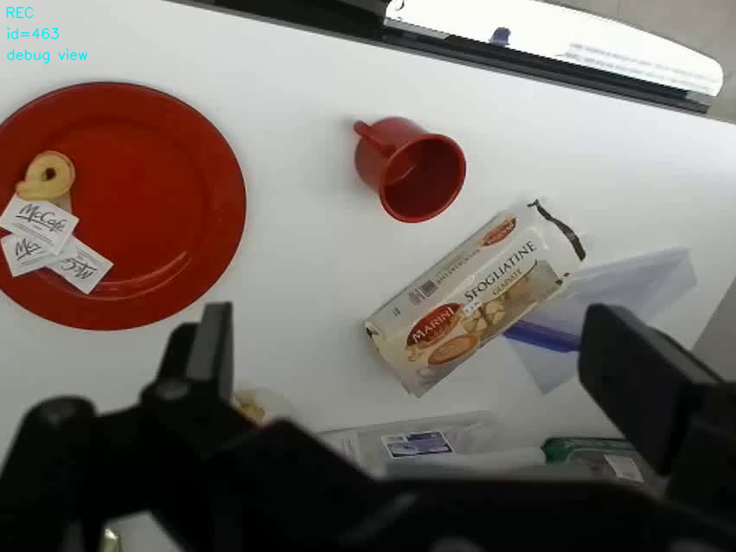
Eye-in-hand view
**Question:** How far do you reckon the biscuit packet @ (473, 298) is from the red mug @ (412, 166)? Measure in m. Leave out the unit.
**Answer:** 0.180

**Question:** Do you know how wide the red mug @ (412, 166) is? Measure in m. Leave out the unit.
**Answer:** 0.109

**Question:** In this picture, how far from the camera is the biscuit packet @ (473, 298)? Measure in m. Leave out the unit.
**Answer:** 0.750

